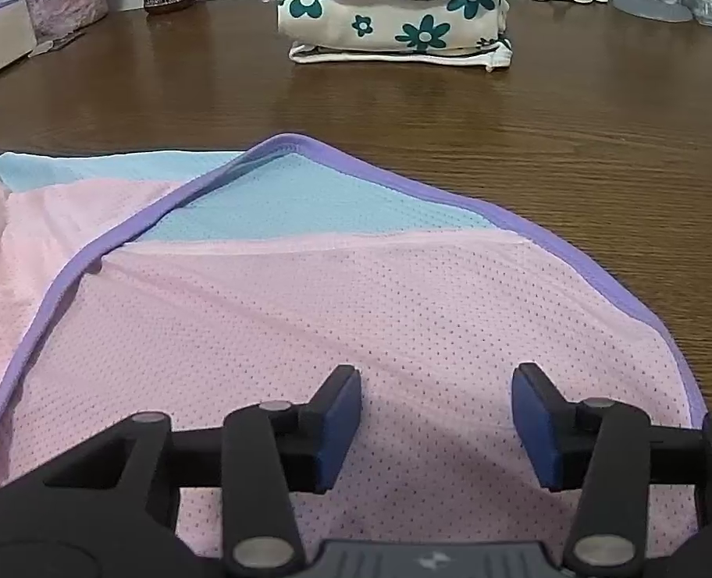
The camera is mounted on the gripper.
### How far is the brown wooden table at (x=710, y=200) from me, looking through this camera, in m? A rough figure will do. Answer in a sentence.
The camera sees the brown wooden table at (x=710, y=200) at a depth of 0.23 m.

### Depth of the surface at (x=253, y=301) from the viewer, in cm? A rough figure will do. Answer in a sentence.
The surface at (x=253, y=301) sits 21 cm from the camera.

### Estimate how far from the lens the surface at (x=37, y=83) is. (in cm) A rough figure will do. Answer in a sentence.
The range from the camera to the surface at (x=37, y=83) is 45 cm.

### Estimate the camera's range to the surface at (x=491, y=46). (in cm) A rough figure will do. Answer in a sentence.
Along the camera's viewing axis, the surface at (x=491, y=46) is 35 cm out.

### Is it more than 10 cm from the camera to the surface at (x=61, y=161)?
yes

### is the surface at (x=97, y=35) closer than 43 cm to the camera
no

